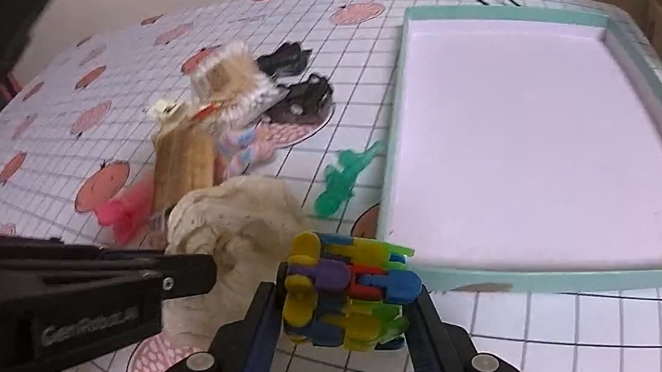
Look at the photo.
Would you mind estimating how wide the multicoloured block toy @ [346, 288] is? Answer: Somewhere near 3.7 cm.
